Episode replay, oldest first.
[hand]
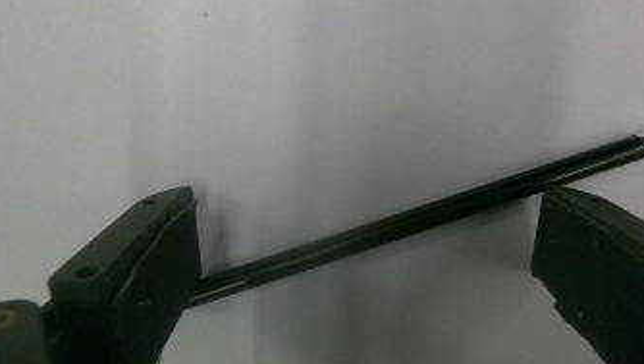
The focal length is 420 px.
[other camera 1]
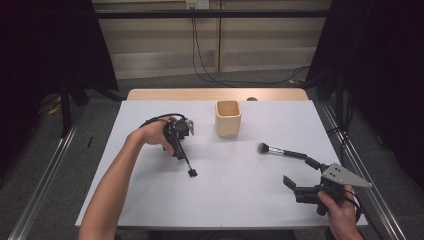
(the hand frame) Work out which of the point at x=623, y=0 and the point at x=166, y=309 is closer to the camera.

the point at x=166, y=309

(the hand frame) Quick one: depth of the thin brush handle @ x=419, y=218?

0.098 m

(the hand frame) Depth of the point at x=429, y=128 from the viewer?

0.098 m

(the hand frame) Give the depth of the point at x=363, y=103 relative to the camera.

0.098 m

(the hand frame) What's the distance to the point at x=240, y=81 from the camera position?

0.097 m

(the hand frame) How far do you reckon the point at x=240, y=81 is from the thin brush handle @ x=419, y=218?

0.052 m

